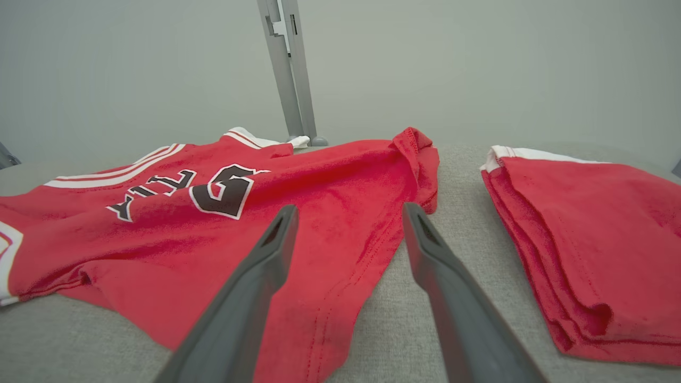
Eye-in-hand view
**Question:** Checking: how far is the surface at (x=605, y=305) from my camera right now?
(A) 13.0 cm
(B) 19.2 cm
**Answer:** A

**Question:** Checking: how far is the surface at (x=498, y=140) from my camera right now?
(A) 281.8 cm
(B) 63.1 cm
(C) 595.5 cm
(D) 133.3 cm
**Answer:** B

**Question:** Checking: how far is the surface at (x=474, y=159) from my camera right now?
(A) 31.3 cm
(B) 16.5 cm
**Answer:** A

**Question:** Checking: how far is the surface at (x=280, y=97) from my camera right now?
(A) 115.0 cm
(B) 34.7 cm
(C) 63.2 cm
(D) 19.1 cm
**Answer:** C

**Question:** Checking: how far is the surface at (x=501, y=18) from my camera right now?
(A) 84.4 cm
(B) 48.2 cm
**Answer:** B

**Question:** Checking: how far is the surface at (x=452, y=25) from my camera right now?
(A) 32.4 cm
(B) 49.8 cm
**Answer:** B

